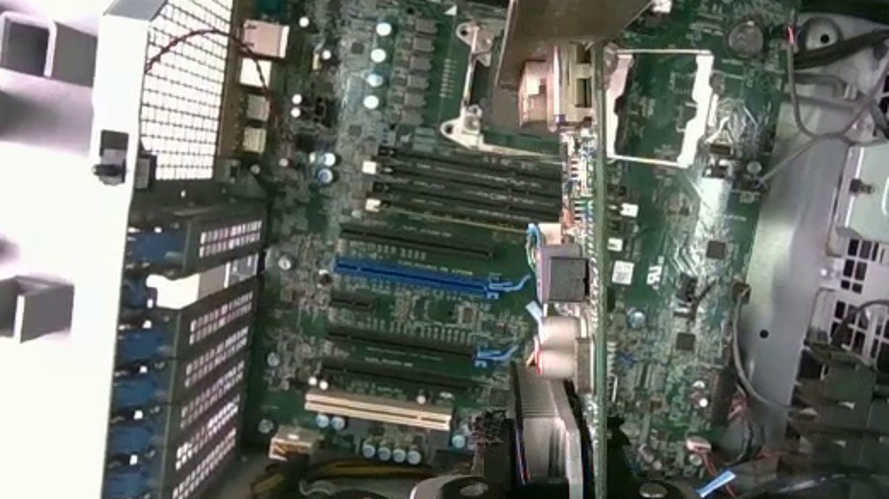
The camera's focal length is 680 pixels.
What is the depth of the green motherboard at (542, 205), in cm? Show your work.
Real span ≈ 30.0 cm
Endpoints: (245, 158), (751, 239)
Span in the image = √((751 - 245)² + (239 - 158)²) = 512 px
Distance = focal length · real span / span in the image = 680 · 30.0 / 512 = 39.8 cm
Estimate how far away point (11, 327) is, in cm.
38.2
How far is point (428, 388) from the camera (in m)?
0.404
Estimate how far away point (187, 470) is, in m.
0.325
